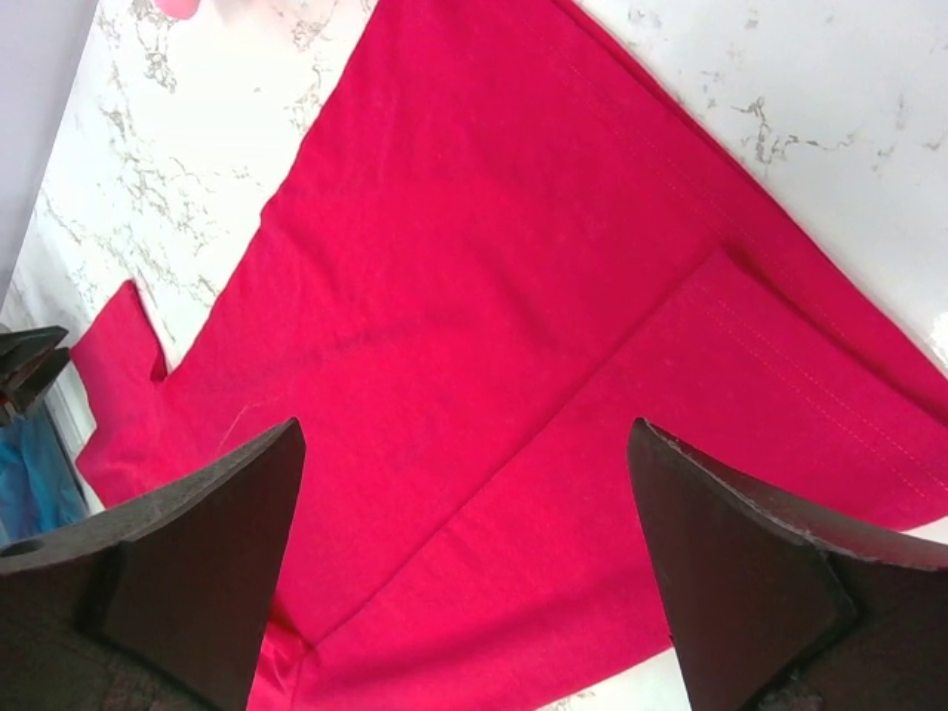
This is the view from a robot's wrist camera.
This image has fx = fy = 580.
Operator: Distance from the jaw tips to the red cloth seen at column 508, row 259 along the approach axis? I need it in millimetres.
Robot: 142
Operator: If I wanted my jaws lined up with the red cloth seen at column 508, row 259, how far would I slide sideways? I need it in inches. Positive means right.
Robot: 0.8
